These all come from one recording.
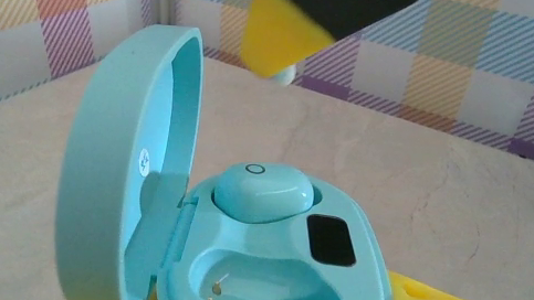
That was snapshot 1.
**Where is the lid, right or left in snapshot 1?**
Left

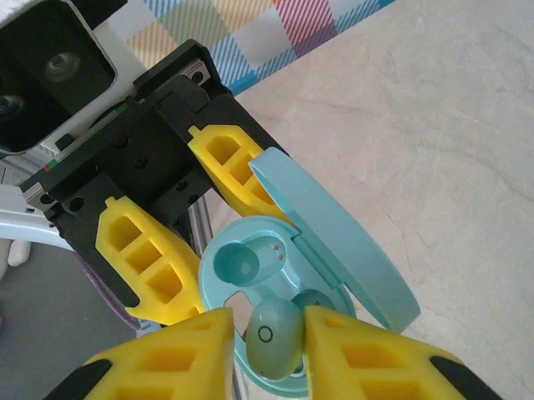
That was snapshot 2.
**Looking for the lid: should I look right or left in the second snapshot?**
Right

